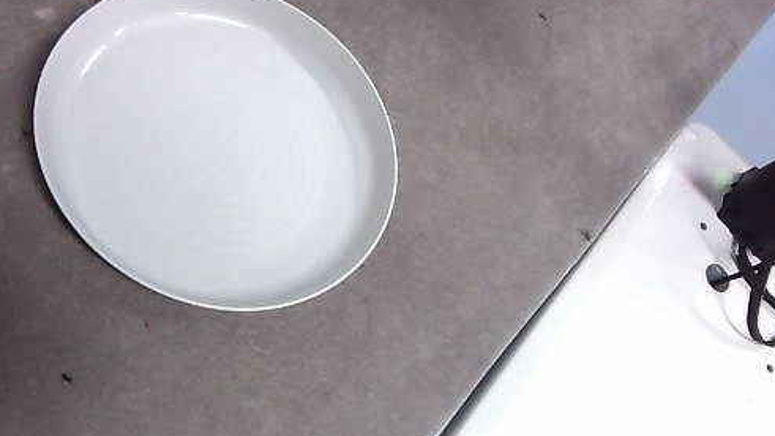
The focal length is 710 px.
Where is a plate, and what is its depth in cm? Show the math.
Position in the image: (215, 139)
Endpoints: (47, 60), (385, 229)
Size in pixels = √((385 - 47)² + (229 - 60)²) = 378 px
Physical size ≈ 18.8 cm
Depth = focal length × physical size / size in pixels = 710 × 18.8 / 378 = 35.3 cm
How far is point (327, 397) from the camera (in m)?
0.369
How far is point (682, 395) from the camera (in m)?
0.452
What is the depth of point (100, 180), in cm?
35.1
